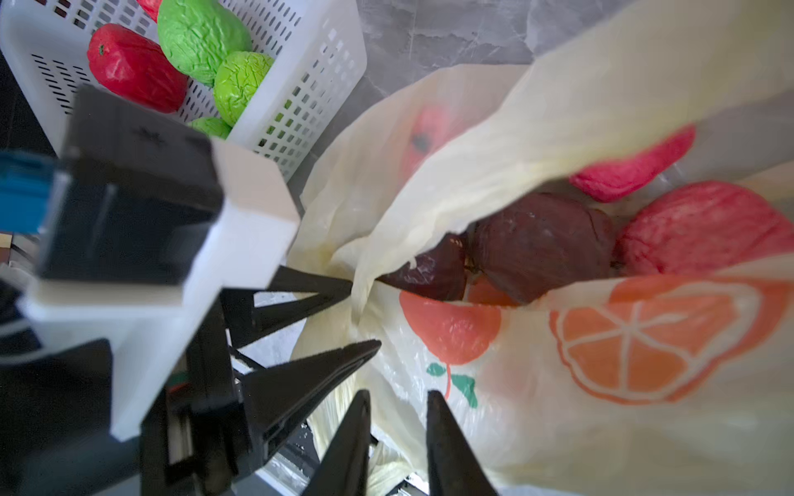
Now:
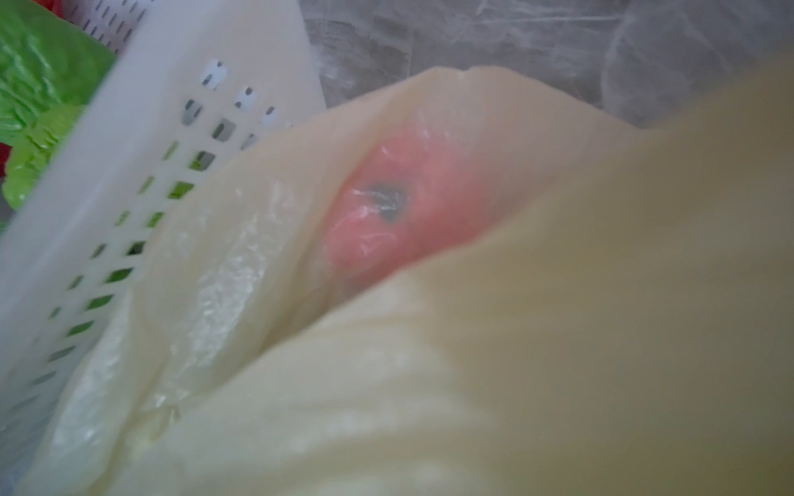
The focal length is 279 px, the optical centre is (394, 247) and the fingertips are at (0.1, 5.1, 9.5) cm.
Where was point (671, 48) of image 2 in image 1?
out of view
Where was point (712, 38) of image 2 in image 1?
out of view
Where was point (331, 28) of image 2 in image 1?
[368, 1]
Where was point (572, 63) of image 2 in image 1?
[510, 10]
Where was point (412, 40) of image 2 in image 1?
[416, 5]
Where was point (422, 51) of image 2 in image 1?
[422, 11]
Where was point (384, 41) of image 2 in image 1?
[400, 6]
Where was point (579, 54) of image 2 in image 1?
[514, 4]
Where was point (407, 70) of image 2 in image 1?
[413, 23]
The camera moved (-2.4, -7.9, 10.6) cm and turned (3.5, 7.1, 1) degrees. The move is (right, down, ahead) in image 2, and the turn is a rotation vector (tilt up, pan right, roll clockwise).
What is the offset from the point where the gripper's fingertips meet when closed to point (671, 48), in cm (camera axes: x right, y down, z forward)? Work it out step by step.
In image 1: out of view, so can't triangulate
Estimated depth ≈ 12.2 cm
Right of the camera ≈ 12.2 cm
Down from the camera ≈ -8.2 cm
From the fingertips = (right, down, depth) - fingertips = (12.2, -8.2, 12.2) - (0.1, 5.1, 9.5) = (12.1, -13.3, 2.7) cm
If I closed now, would that point be between the fingertips? no
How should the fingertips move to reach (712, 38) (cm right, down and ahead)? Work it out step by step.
In image 1: out of view, so can't triangulate
Estimated depth ≈ 11.9 cm
Right of the camera ≈ 13.6 cm
Down from the camera ≈ -8.4 cm
From the fingertips = (right, down, depth) - fingertips = (13.6, -8.4, 11.9) - (0.1, 5.1, 9.5) = (13.5, -13.5, 2.4) cm
If I closed now, would that point be between the fingertips? no
